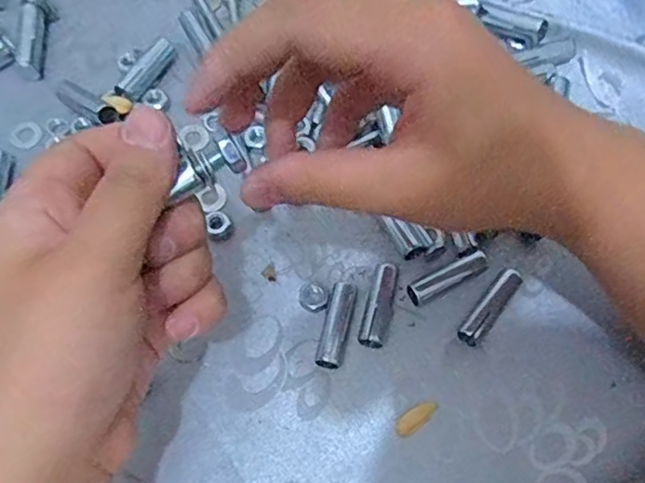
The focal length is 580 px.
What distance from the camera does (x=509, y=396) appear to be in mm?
248

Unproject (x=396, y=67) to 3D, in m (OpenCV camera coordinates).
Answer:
(0.021, -0.047, 0.170)

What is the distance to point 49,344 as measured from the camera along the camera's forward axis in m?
0.158

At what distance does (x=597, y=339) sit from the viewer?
0.259m

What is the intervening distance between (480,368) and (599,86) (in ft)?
0.586

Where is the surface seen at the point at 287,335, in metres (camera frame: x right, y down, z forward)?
(-0.016, 0.044, 0.264)

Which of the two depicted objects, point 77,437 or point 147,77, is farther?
point 147,77

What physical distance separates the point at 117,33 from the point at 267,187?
7.94 inches

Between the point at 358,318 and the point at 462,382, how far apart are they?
55 mm

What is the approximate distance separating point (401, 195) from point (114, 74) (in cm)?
20.6

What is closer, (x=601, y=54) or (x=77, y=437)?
(x=77, y=437)

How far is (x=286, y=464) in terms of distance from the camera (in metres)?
0.237

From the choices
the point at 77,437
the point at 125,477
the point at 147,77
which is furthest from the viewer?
the point at 147,77

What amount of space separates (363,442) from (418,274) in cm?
8.5

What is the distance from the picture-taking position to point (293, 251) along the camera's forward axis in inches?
11.24

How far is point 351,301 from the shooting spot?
0.268 metres

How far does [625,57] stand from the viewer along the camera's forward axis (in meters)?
0.326

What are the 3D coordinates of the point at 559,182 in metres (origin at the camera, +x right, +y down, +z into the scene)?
(0.078, -0.018, 0.191)

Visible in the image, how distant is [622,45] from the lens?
0.328 metres

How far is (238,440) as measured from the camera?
9.56 inches

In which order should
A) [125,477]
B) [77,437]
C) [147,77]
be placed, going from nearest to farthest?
[77,437] < [125,477] < [147,77]
